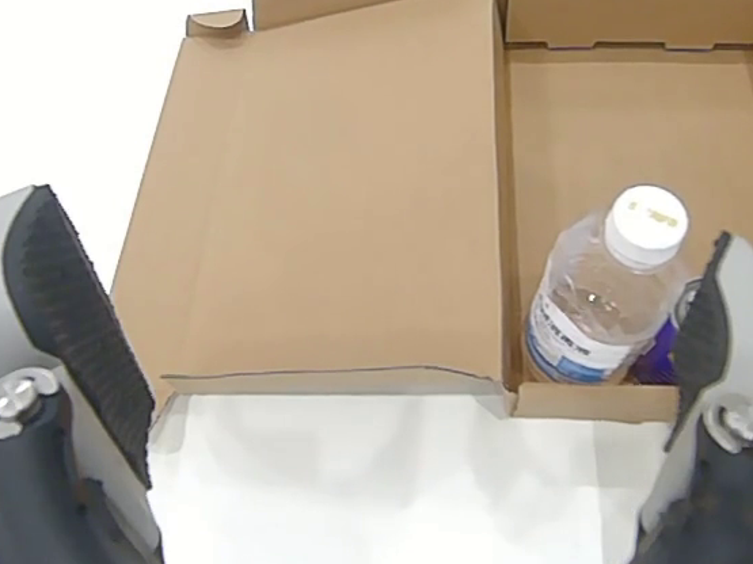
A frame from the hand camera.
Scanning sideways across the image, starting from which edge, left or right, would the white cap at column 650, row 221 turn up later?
left
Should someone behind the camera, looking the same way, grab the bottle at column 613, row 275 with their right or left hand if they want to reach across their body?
left
